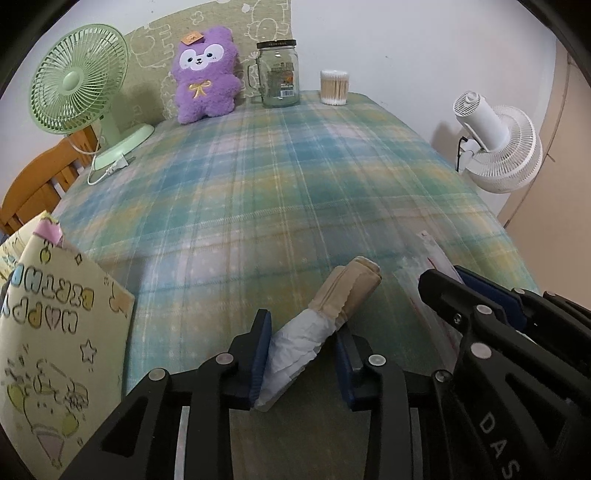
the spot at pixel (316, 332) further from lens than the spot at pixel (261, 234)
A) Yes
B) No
B
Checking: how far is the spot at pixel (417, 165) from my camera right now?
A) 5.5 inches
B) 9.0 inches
B
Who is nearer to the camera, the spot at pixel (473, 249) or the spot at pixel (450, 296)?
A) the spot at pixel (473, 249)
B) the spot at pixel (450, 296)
B
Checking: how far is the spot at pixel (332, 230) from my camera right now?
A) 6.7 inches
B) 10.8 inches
A
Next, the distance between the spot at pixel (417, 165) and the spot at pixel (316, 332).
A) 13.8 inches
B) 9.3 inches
B
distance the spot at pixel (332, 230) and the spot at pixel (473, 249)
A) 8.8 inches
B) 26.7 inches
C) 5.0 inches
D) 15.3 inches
C
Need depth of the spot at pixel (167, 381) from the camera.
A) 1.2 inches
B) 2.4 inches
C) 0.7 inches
B
